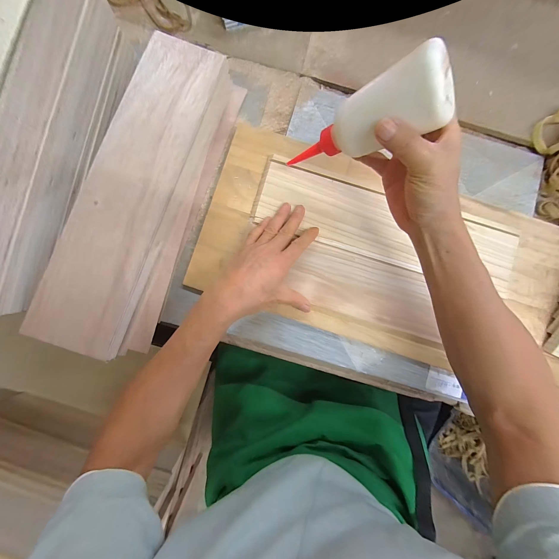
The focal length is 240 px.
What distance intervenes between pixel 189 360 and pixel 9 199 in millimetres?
230

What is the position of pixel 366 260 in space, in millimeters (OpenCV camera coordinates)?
(123, -27, 338)

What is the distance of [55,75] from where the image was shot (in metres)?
0.248

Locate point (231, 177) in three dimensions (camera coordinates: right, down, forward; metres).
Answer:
(-0.070, -0.148, 0.348)

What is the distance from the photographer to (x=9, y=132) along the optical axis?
21.5cm

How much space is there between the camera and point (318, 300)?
327 millimetres

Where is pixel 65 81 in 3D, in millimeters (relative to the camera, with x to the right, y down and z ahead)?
(-233, -215, 261)

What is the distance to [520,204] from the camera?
0.371 metres

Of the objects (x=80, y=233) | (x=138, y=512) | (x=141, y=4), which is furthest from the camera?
(x=141, y=4)

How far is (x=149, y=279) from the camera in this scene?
0.980ft

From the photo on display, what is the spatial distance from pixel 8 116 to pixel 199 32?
315 millimetres

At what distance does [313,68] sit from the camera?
1.235 ft

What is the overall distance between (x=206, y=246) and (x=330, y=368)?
0.826 ft

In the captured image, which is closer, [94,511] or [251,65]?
[94,511]

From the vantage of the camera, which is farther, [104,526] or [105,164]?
[105,164]

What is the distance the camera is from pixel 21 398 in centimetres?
49.6

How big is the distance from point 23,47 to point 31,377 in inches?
28.13

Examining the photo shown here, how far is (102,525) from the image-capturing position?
0.196m

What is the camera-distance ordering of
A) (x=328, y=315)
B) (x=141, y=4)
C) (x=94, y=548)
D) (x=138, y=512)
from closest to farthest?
(x=94, y=548)
(x=138, y=512)
(x=328, y=315)
(x=141, y=4)

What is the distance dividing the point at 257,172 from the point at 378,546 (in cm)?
41.7

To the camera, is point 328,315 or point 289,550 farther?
point 328,315

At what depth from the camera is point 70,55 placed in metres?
0.259

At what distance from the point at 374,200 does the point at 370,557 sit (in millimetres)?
365
